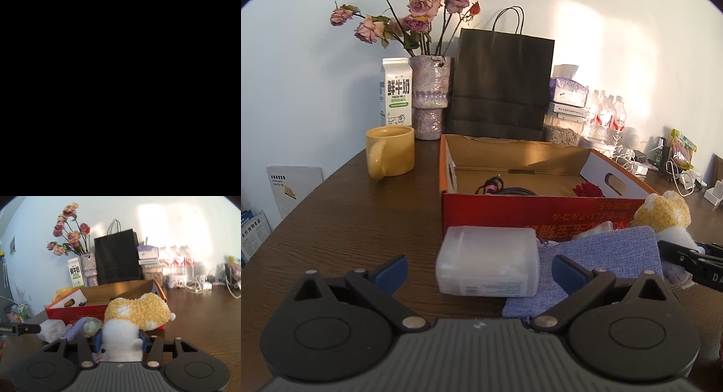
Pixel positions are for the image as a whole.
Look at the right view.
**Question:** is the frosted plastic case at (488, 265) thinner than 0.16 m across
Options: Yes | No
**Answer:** Yes

